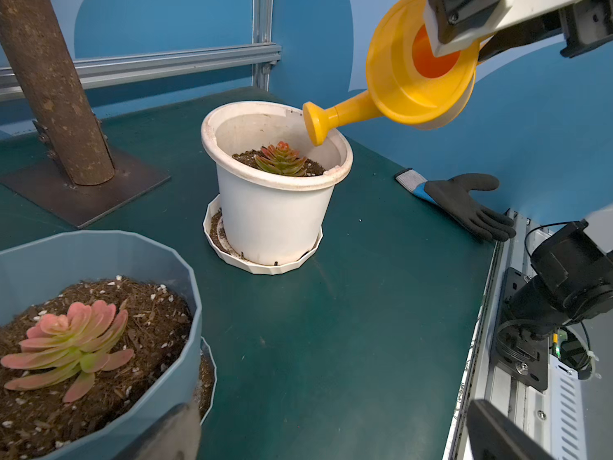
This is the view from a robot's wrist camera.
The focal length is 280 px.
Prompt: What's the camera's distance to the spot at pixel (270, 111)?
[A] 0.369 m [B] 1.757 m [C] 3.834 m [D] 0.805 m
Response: [A]

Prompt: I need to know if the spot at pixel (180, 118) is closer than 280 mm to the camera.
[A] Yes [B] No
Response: [B]

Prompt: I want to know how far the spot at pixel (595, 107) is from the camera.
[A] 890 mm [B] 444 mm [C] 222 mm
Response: [B]

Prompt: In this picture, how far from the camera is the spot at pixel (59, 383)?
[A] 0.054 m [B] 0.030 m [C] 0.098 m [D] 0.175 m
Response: [D]

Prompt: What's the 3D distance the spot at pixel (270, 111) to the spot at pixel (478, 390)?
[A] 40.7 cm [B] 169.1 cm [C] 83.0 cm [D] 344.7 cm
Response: [A]

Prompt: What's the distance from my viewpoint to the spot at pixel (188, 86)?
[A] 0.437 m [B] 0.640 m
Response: [B]

